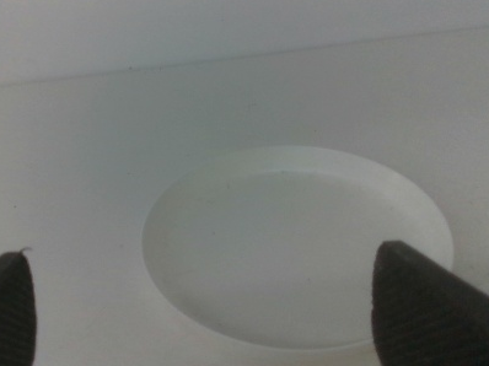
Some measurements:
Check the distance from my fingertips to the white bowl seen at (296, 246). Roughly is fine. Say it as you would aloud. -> Twenty-four centimetres.
